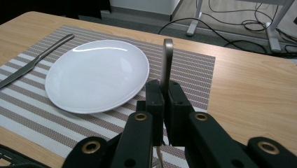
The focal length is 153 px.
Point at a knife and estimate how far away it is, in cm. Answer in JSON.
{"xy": [35, 61], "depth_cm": 34.6}
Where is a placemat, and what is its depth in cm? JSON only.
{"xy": [196, 66], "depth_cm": 32.9}
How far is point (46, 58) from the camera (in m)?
0.360
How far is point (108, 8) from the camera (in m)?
1.828
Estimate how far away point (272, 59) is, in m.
0.341
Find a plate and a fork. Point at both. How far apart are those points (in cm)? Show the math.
Plate: pixel (98, 75), depth ≈ 31.3 cm
Fork: pixel (167, 61), depth ≈ 8.2 cm
Difference in the image plane ≈ 11.3 cm
Depth difference = 31.3 - 8.2 = 23.1 cm
Distance = √(difference in the image plane² + depth difference²) = √(11.3² + 23.1²) = 25.7 cm
